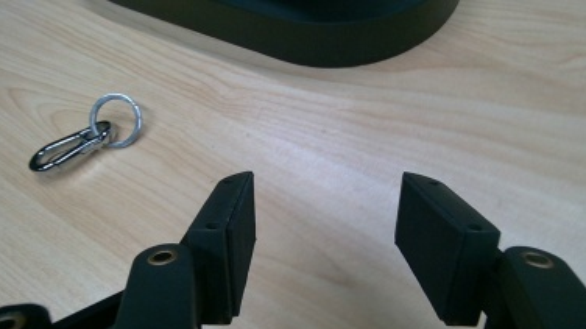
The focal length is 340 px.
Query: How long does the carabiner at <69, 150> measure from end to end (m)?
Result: In real life, the carabiner at <69, 150> is about 0.048 m long.
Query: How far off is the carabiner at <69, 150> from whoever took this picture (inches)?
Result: The estimated depth of the carabiner at <69, 150> from the camera is 7.1 in.
